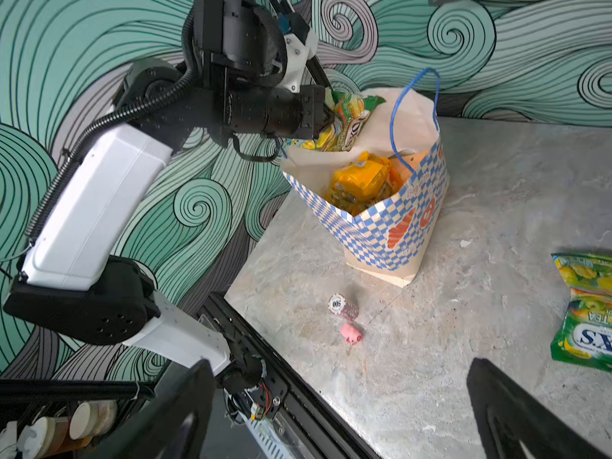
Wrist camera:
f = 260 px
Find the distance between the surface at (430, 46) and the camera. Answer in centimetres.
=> 55.8 cm
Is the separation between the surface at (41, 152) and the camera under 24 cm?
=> No
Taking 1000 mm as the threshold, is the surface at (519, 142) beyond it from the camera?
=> No
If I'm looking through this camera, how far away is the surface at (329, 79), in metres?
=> 0.866 m
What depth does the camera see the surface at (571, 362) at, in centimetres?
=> 31.7 cm
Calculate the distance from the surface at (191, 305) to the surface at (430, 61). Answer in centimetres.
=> 91.2 cm
